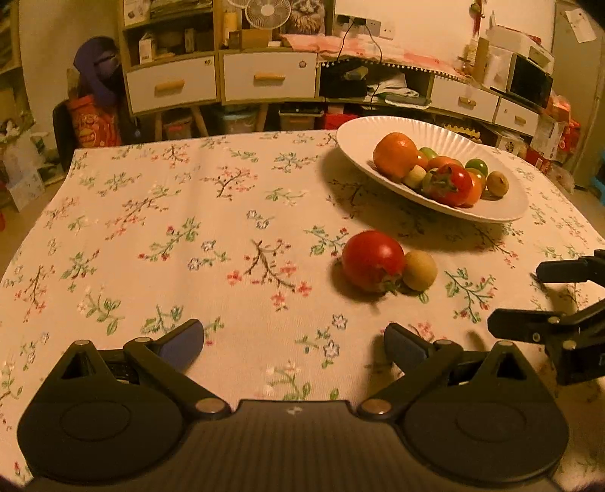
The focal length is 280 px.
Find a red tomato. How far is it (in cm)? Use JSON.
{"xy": [373, 257], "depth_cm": 15.8}
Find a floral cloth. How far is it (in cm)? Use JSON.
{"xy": [230, 233], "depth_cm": 20.7}
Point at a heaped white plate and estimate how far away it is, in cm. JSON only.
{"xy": [358, 137], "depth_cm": 27.6}
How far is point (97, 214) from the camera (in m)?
0.22
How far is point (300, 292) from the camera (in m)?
0.17
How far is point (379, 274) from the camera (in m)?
0.16
